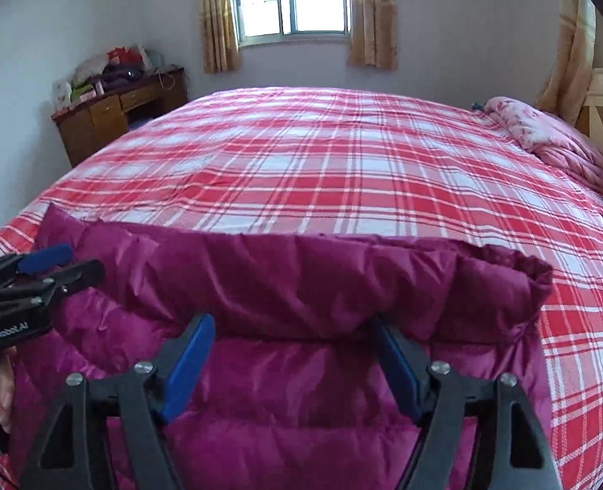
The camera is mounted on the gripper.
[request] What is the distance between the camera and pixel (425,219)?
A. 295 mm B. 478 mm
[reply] A. 295 mm
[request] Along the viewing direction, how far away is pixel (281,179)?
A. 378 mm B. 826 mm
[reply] A. 378 mm
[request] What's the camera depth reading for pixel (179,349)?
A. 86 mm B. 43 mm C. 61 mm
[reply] A. 86 mm
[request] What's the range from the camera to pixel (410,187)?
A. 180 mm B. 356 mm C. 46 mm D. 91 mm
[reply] B. 356 mm
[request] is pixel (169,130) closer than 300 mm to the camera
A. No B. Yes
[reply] A. No
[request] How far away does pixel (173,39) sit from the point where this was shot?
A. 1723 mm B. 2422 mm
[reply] A. 1723 mm
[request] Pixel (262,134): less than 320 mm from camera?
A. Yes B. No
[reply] B. No
